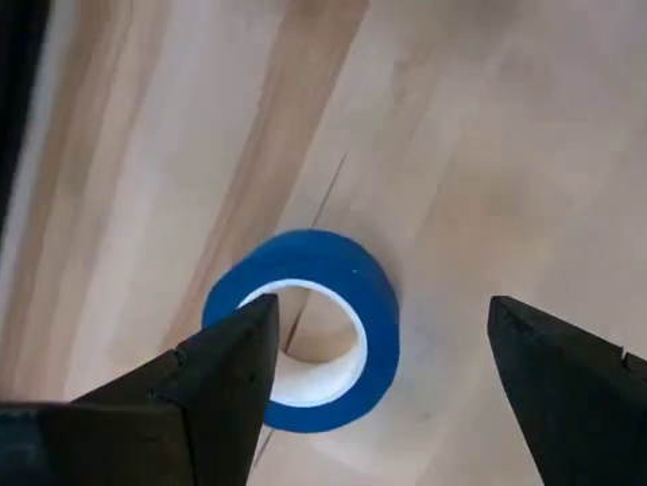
(1) Give the depth of the blue tape roll seen at x=310, y=331 relative to the camera. Report lengths in centimetres. Round it.
Solution: 17 cm.
(2) So how far away from us is the surface at x=107, y=145 in this picture in centimetres? Round it.
Solution: 16 cm.
(3) what depth is the surface at x=108, y=308 at
Report lengths in centimetres. Round it.
Solution: 18 cm.
(4) How much distance separates the camera from the surface at x=76, y=135 in centimetres? Round it.
Solution: 16 cm.
